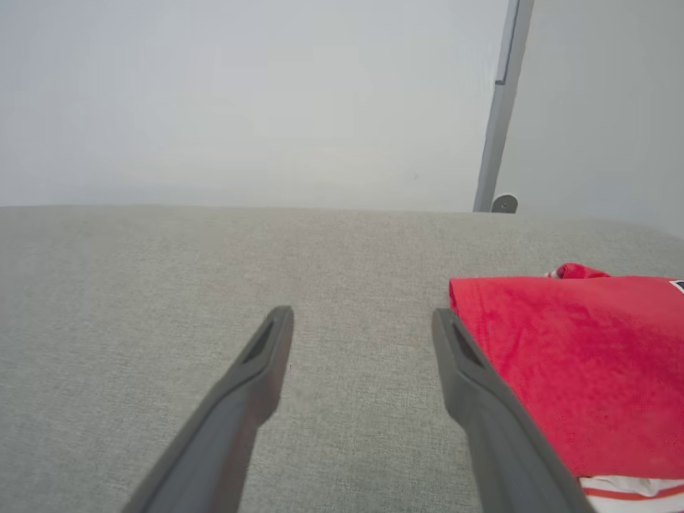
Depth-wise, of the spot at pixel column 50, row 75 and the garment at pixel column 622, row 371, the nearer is the garment at pixel column 622, row 371.
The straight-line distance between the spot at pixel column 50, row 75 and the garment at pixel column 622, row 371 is 86cm.
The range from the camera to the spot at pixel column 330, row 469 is 20cm.
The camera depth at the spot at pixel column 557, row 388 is 21cm.
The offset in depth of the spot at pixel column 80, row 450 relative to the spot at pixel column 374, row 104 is -32cm.
